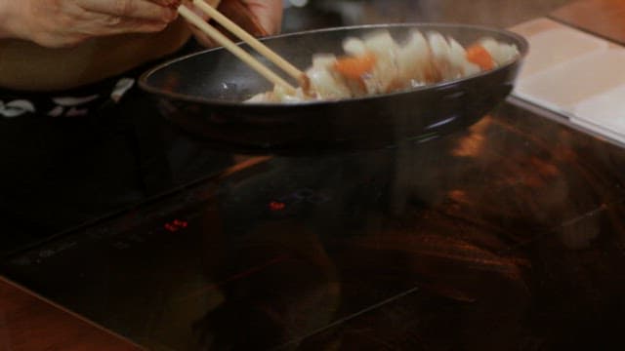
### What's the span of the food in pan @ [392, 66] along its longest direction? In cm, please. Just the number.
20.1

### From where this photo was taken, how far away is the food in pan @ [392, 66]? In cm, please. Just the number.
114.4

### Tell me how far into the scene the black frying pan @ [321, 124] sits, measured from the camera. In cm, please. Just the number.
104.9

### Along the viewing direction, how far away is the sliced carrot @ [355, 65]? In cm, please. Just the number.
114.4

